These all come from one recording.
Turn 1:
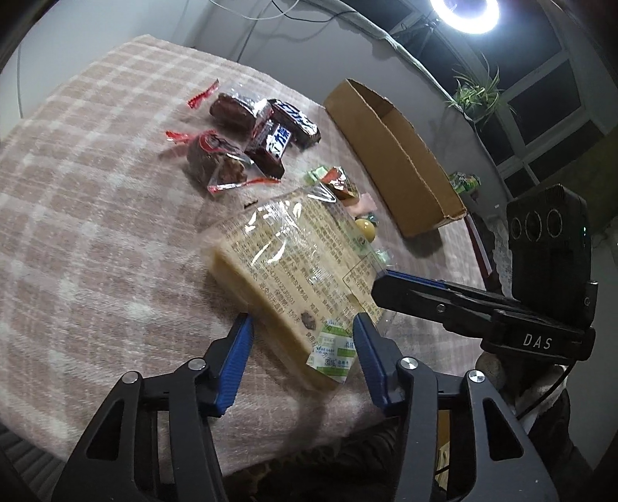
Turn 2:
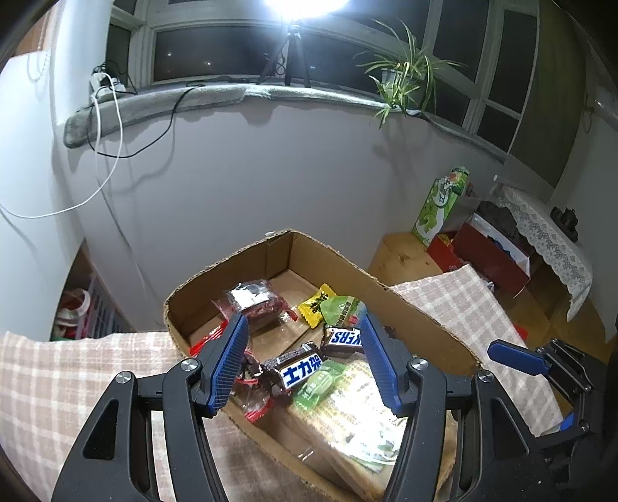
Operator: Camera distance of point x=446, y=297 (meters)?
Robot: 0.303
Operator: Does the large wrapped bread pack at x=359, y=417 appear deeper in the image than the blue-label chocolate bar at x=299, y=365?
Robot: No
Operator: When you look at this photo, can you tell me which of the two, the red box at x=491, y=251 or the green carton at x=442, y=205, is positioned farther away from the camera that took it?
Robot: green carton
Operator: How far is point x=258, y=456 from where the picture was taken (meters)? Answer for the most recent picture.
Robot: 0.141
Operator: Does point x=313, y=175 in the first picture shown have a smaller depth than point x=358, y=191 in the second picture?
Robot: Yes
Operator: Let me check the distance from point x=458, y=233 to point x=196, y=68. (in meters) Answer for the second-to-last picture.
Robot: 0.572
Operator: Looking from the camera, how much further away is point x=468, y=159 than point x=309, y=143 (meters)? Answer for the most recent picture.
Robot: 0.182
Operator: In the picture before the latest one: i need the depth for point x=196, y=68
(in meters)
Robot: 0.201
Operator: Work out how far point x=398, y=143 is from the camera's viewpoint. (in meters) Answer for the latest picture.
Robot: 0.568
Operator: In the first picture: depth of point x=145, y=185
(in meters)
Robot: 0.125
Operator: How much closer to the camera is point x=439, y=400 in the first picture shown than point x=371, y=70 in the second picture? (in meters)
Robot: 0.423
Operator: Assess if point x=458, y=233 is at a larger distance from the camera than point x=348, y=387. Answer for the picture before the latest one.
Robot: Yes
